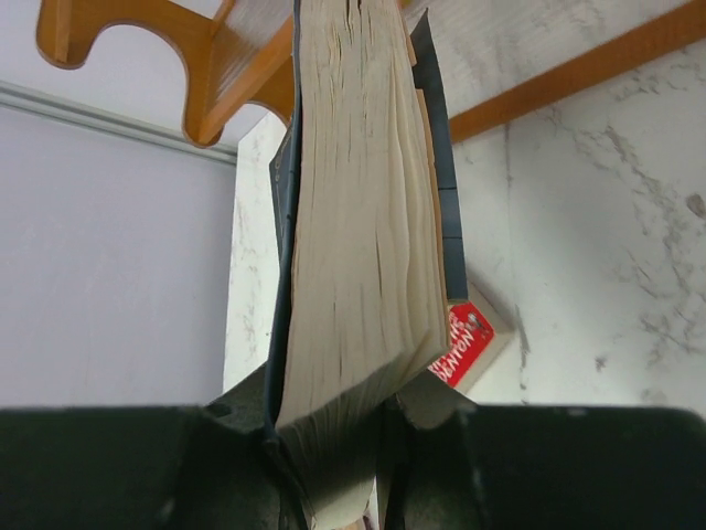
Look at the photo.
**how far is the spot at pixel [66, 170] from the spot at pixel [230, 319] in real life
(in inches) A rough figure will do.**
14 in

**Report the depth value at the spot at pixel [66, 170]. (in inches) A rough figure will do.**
28 in

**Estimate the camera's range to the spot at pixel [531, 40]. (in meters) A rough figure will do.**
0.32 m

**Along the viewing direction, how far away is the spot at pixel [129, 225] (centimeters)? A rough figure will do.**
75 cm

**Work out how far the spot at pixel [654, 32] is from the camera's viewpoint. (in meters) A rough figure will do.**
0.25 m

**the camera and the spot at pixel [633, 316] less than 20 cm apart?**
no

